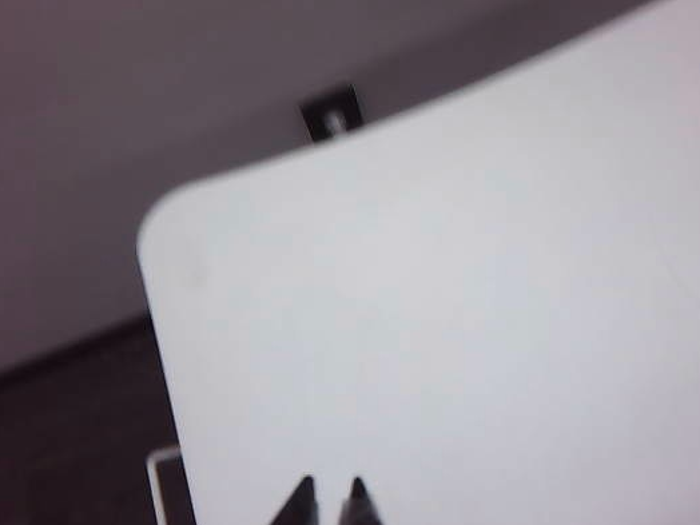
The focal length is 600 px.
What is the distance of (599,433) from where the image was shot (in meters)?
0.351

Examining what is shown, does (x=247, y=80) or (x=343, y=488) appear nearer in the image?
(x=343, y=488)

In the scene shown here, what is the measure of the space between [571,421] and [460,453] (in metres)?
0.069

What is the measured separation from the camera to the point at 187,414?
0.416 metres

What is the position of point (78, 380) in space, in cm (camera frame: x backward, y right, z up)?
(-127.9, -55.0, -23.9)

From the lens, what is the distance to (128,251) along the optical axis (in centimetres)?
106.8

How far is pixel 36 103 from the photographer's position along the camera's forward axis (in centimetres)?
76.1

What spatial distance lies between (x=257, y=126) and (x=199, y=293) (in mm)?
498

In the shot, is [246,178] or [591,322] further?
[246,178]

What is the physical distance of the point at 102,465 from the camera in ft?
3.880

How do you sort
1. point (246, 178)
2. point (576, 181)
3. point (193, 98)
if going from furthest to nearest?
point (193, 98), point (246, 178), point (576, 181)

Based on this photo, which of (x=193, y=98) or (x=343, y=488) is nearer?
(x=343, y=488)

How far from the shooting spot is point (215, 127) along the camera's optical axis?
2.892ft

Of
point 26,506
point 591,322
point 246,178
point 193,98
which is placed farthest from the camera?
point 26,506

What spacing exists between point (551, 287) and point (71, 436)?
1110 millimetres

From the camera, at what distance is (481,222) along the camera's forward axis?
43.7 centimetres

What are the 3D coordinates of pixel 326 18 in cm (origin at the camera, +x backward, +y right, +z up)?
(-78.1, -3.0, 31.4)

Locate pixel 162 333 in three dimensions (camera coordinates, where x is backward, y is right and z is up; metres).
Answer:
(-0.451, -0.135, -0.051)

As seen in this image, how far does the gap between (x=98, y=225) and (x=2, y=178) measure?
0.547 feet

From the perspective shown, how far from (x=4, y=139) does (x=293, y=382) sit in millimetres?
595

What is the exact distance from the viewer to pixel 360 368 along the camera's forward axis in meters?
0.404

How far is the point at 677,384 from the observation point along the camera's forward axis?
0.354m

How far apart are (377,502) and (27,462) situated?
1.095m
